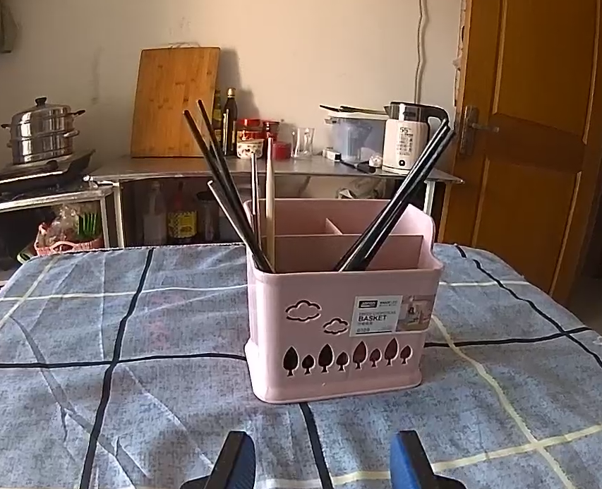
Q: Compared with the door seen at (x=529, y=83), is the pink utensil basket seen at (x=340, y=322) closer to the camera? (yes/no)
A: Yes.
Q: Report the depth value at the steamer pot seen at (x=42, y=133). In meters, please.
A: 1.250
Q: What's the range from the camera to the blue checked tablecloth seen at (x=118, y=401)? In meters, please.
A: 0.310
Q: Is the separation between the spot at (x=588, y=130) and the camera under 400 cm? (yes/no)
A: Yes.
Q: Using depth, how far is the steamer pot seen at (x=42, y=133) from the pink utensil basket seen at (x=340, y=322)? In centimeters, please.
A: 137.3
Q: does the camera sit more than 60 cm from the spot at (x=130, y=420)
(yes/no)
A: No.
